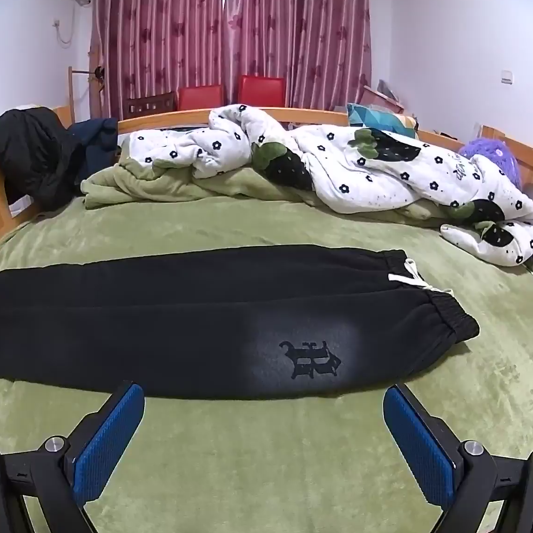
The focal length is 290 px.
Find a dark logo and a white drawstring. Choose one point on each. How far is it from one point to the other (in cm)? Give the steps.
Dark logo: pixel (312, 359), depth ≈ 34.1 cm
White drawstring: pixel (413, 281), depth ≈ 45.7 cm
Difference in the image plane ≈ 23.0 cm
Depth difference = 45.7 - 34.1 = 11.6 cm
Distance = √(difference in the image plane² + depth difference²) = √(23.0² + 11.6²) = 25.8 cm
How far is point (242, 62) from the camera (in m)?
1.704
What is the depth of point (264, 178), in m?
0.763
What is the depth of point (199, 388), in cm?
31.3
